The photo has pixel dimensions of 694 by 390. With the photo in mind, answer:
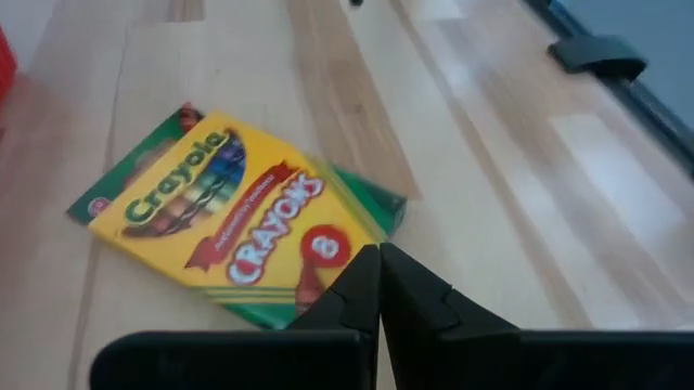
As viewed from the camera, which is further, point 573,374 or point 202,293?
point 202,293

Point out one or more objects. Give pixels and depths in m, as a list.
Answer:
- crayon box [234,211]: 0.135 m

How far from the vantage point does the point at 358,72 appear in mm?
199

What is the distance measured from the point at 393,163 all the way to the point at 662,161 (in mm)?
141

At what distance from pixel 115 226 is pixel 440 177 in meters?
0.133

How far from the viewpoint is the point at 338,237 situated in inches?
5.25

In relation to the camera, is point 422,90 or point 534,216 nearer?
point 534,216

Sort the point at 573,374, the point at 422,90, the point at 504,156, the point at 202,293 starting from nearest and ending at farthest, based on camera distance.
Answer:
1. the point at 573,374
2. the point at 202,293
3. the point at 504,156
4. the point at 422,90

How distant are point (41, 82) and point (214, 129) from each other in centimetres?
9.6

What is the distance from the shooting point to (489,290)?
13.1 cm

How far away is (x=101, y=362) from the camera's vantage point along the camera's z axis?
35mm

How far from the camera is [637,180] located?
0.555 ft

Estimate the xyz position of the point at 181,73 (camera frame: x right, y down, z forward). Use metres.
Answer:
(-0.090, -0.067, 0.186)

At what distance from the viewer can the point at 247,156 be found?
0.502 ft

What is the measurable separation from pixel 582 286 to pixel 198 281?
143mm

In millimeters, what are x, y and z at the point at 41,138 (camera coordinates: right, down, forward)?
(-136, -27, 154)

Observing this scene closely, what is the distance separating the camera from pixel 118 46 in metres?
0.195

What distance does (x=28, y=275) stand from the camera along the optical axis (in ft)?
0.392
